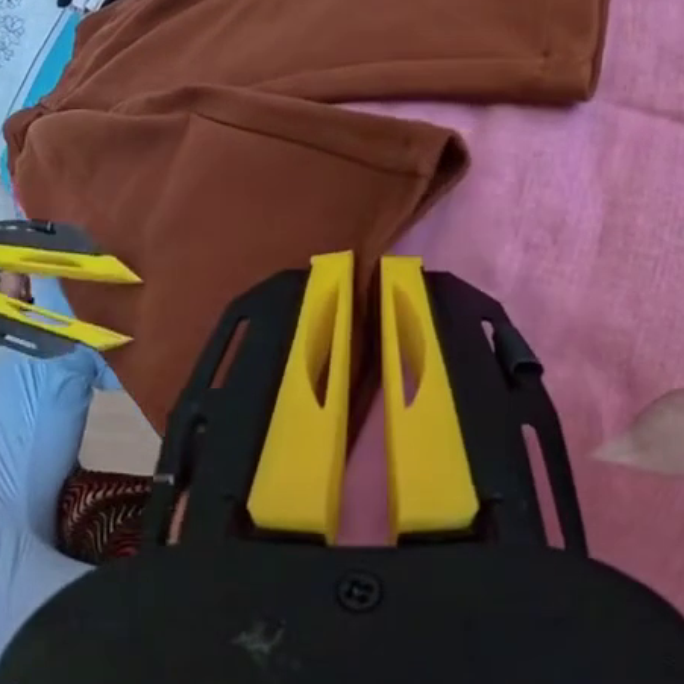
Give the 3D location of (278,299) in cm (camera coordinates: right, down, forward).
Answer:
(-1.5, -1.0, 10.1)

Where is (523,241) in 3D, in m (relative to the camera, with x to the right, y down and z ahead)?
(0.063, -0.033, 0.135)

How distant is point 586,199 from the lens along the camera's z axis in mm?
122

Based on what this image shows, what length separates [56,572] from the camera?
360 millimetres

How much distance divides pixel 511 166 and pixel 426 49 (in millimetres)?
76

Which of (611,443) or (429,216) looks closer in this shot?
(611,443)

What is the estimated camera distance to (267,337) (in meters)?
0.09

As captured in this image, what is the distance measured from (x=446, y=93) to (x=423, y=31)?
45mm

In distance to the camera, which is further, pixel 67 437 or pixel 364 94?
pixel 67 437

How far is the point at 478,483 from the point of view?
0.07 metres

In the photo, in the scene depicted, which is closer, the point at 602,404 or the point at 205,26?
the point at 602,404

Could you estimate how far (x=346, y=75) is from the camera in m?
0.18

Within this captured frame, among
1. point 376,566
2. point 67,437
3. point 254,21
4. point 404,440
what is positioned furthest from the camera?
point 67,437

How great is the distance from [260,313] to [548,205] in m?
0.10

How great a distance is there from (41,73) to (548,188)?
1426 mm

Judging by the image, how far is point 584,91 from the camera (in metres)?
0.12

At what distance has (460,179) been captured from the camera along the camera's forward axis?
0.497 ft

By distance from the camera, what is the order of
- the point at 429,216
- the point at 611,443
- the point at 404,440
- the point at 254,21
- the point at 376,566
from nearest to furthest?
the point at 376,566 → the point at 404,440 → the point at 611,443 → the point at 429,216 → the point at 254,21

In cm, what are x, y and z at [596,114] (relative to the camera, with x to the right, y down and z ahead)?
(9.3, -7.9, 12.1)

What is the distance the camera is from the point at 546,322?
0.13 metres

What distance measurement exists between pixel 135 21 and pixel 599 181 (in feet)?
1.80

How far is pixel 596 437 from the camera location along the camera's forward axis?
0.12m
